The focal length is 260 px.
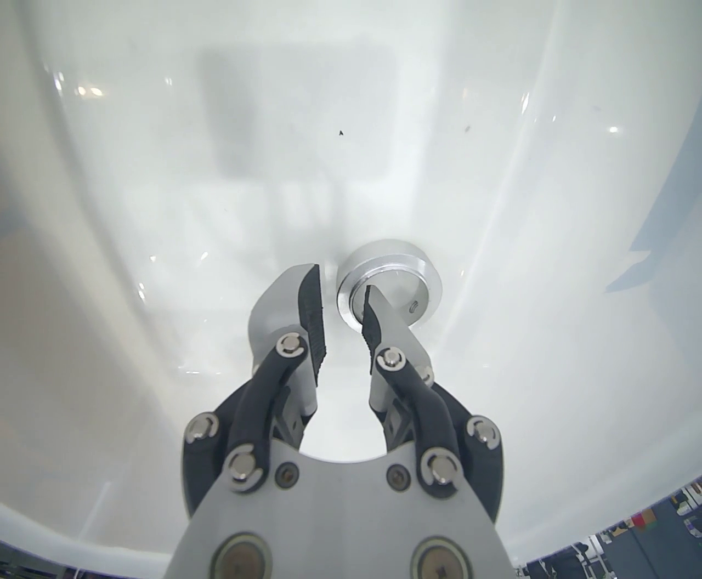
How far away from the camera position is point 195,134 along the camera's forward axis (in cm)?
9.2

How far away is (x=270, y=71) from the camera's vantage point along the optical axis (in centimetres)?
8.3

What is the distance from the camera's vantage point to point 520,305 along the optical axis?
0.15m

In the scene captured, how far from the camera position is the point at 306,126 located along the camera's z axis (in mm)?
93

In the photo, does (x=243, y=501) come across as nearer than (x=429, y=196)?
Yes

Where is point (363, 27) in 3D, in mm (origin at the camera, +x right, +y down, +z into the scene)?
(7, -84, 78)

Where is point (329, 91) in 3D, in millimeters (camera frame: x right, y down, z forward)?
(-4, -69, 87)

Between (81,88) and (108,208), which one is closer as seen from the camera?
(81,88)

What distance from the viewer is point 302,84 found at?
0.280 ft

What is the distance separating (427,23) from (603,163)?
0.09m

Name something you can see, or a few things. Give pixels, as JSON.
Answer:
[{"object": "silver metal ring", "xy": [400, 264]}]

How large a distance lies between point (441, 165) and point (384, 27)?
49 millimetres

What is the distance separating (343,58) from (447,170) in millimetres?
55

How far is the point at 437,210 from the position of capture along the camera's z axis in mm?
113

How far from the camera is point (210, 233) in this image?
4.46 inches

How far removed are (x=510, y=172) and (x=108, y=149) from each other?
15.8 centimetres

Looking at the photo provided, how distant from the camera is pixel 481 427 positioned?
0.240 ft

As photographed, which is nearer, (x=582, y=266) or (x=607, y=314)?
(x=582, y=266)
